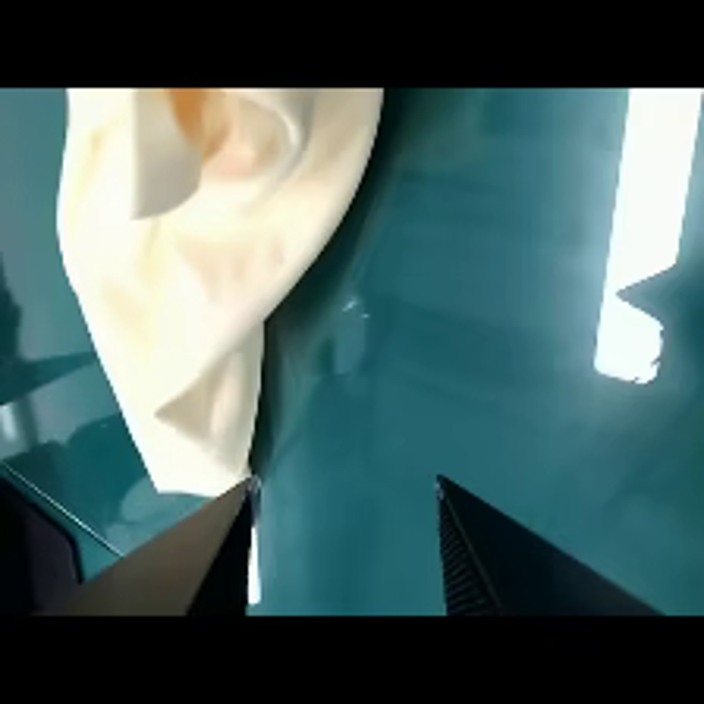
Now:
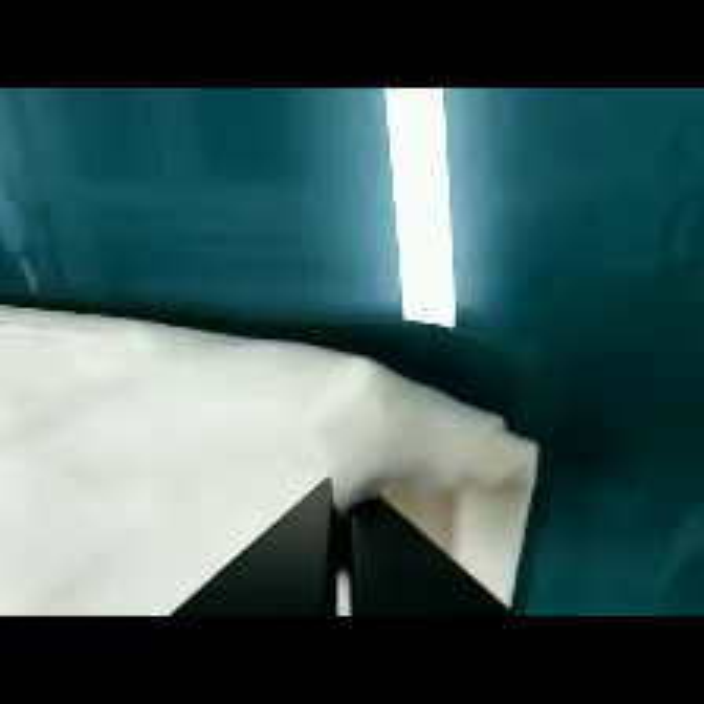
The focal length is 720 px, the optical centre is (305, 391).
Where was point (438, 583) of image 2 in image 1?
on the gripper
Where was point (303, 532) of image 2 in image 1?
on the gripper
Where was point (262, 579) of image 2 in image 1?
on the gripper
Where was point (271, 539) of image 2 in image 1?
on the gripper
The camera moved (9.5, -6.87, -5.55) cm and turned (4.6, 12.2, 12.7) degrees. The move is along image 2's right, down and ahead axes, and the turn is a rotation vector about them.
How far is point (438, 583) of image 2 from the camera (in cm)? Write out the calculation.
In image 1: it moves with the camera, so can't triangulate
Depth by eye ≈ 11.2 cm
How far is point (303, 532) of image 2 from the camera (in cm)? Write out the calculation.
In image 1: it moves with the camera, so can't triangulate
Depth by eye ≈ 13.4 cm
